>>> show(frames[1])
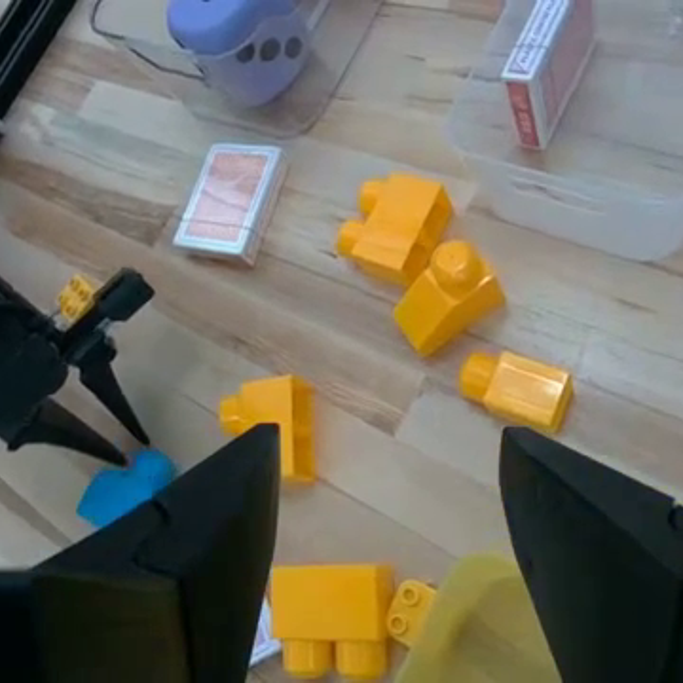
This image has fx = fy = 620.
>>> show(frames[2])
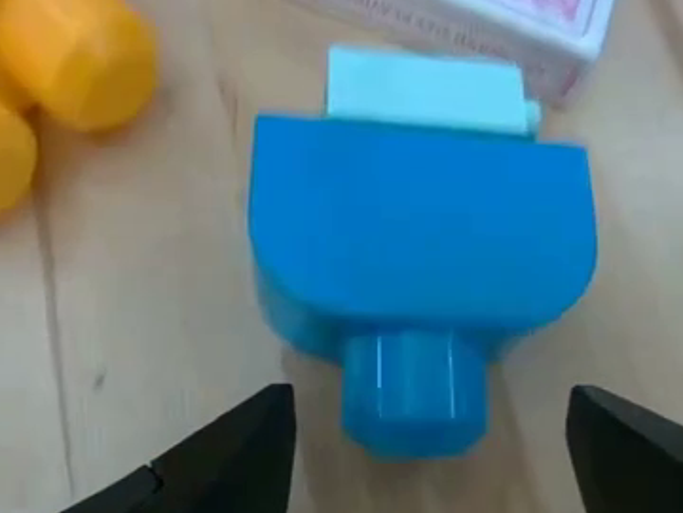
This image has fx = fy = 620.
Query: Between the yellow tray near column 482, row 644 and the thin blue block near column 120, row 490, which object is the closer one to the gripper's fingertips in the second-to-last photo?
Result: the yellow tray
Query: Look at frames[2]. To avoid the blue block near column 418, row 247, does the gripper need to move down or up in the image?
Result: down
